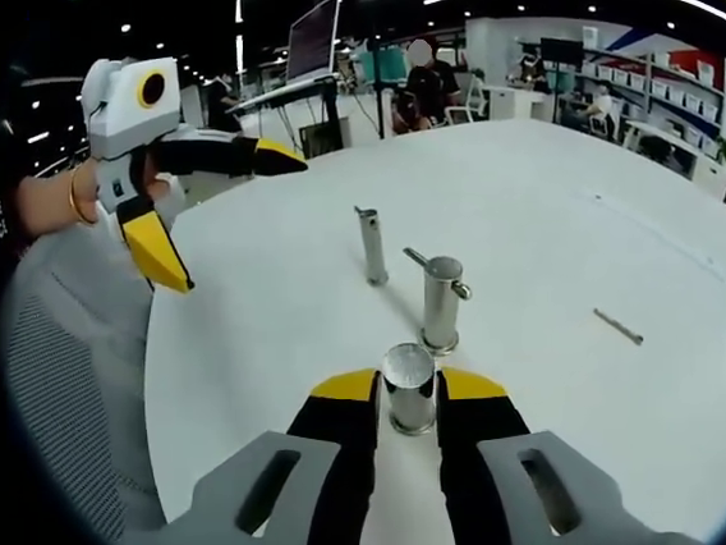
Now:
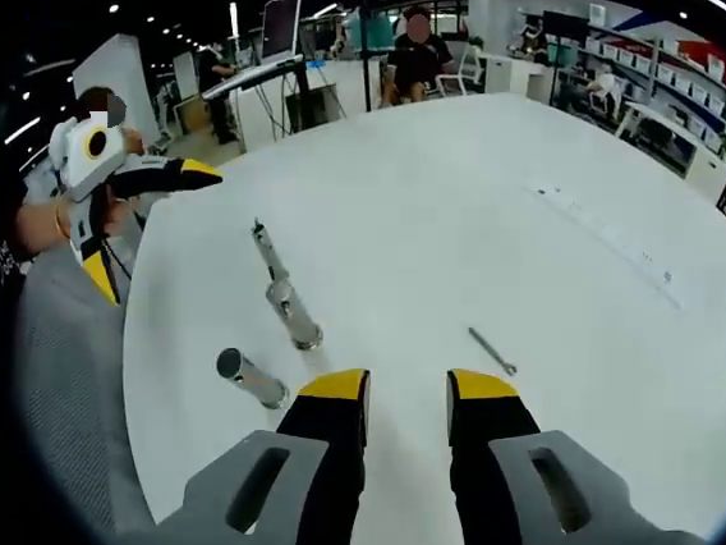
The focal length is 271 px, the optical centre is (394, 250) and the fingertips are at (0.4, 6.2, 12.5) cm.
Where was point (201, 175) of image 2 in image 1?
[280, 157]
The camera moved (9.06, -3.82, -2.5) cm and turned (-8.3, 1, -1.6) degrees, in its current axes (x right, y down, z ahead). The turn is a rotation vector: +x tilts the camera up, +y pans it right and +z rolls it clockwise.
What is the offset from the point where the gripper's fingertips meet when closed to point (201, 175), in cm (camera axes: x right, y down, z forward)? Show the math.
In image 1: (280, 157)
Lens distortion: too large to triangulate
Estimated depth: about 20.8 cm
Right of the camera: about -18.9 cm
Down from the camera: about -7.3 cm
From the fingertips = (right, down, depth) - fingertips = (-18.9, -7.3, 20.8) - (0.4, 6.2, 12.5) = (-19.3, -13.5, 8.3) cm
Between the fingers? no
